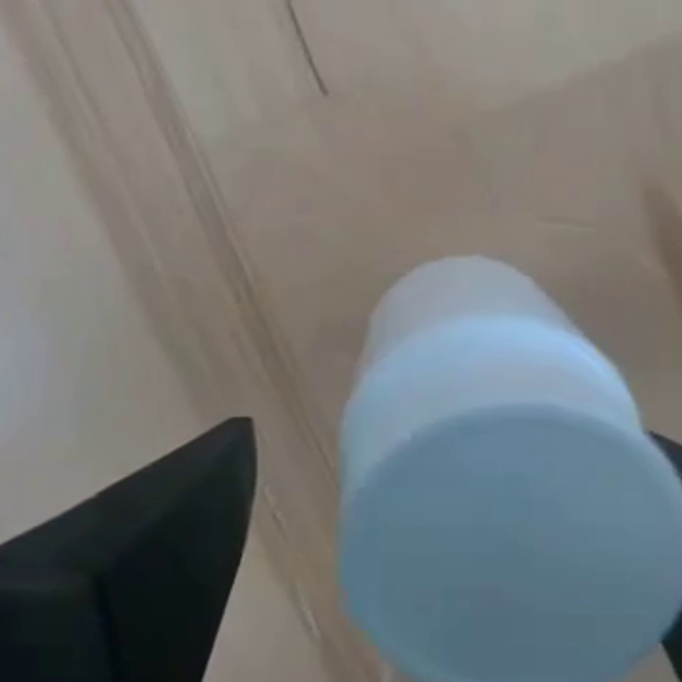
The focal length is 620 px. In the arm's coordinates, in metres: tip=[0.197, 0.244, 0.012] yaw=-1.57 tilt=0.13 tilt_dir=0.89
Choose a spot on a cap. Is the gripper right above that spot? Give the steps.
Cap: at (611, 481)
Spot straight below the gripper: (439, 378)
Offset right in the picture ≈ 0.017 m
Offset up in the picture ≈ 0.017 m (measured in the arm's xy plane; from this camera angle, the point appears below the landing spot)
Picture right, in the arm's axes = (cos(yaw), sin(yaw)) = (cos(-1.57), sin(-1.57)) = (0.001, -1.000)
Picture up, in the arm's axes = (-sin(yaw), cos(yaw)) = (1.000, 0.001)
Move = offset right × picture right + offset up × picture up = 0.017 × (0.001, -1.000) + 0.017 × (1.000, 0.001) = (0.017, -0.017) m
New position = tip + move = (0.197, 0.244) + (0.017, -0.017) = (0.214, 0.227) m
Length of the move = √(0.017² + (-0.017)²) = 0.024 m
Lined up (within 0.02 m)? 0.024 ≥ 0.02, so no
